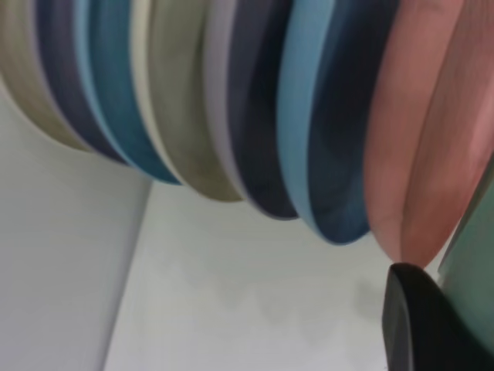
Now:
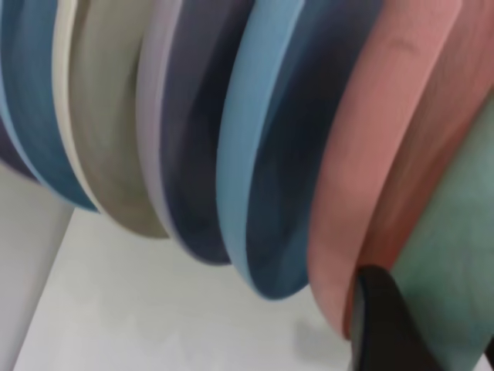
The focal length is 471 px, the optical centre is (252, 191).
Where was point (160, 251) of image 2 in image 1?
[232, 221]
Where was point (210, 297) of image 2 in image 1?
[281, 258]
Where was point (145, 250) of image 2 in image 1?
[218, 221]
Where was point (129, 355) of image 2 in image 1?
[215, 316]
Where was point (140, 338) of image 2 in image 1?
[222, 299]
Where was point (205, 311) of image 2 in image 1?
[279, 270]
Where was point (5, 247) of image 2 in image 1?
[99, 229]
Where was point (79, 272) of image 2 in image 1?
[162, 246]
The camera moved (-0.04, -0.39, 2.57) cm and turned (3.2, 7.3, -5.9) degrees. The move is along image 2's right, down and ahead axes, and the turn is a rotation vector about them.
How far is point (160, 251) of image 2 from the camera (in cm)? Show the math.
Match in image 1: (232, 221)
Lens distortion: small
Without the rotation = (232, 221) rotated by (-3.2, -7.3, 5.9) degrees = (167, 243)
Shift in y = 243 - 251 = -8 px, too small to triangulate
Depth ≈ 37.4 cm
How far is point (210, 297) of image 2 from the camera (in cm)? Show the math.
Match in image 1: (281, 258)
Lens distortion: small
Without the rotation = (281, 258) rotated by (-3.2, -7.3, 5.9) degrees = (212, 285)
Shift in y = 285 - 297 = -12 px
Pixels from centre = 285 - 191 = 94 px
Depth = (focal length · move down - pixels from centre · move ahead) / shift = (471 · (-0.39) - 94 · 2.57) / (-12) = (-183.69 - 241.58) / (-12) = -425.27 / (-12) = 35.4 cm
